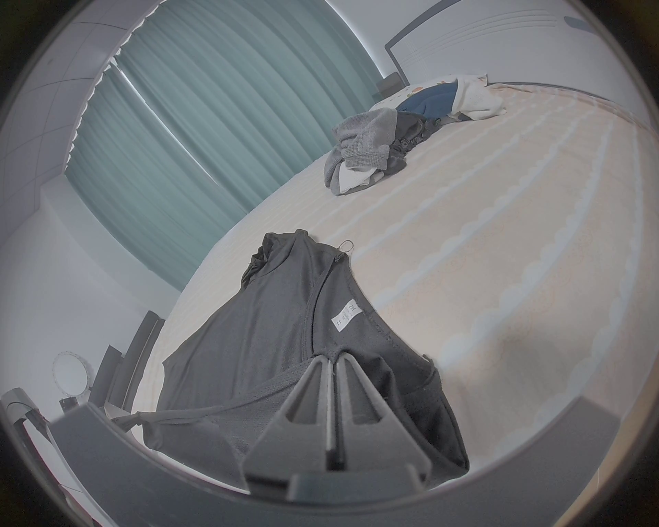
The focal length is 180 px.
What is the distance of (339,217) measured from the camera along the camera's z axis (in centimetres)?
32.8

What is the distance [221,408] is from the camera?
16.3 cm

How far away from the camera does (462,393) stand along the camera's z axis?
8.3cm

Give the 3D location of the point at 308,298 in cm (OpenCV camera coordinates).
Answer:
(-2.6, 4.4, 22.3)

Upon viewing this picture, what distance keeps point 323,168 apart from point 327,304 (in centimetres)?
72.6

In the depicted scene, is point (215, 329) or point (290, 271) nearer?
point (290, 271)

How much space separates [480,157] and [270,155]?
4.876 feet

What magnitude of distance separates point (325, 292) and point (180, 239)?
85.24 inches

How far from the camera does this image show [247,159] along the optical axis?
1.269 metres

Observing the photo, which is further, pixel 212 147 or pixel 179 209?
pixel 179 209

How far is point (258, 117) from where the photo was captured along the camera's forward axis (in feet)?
3.556

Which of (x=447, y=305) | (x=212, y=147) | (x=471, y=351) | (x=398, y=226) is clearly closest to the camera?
(x=471, y=351)

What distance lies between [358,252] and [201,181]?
5.742 feet

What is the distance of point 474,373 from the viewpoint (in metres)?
0.086

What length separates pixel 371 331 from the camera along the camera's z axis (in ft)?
0.497

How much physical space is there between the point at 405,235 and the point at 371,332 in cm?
12.2

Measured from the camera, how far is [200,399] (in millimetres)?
198

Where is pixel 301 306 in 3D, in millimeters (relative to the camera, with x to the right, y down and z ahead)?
(-35, 54, 220)

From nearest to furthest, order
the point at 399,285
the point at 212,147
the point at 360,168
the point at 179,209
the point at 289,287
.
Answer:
the point at 399,285 → the point at 289,287 → the point at 360,168 → the point at 212,147 → the point at 179,209

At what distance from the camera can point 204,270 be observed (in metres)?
0.935

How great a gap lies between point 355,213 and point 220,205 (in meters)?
1.641

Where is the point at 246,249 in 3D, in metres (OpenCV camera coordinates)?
(-0.289, -0.048, 0.586)

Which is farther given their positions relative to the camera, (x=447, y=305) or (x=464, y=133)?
(x=464, y=133)
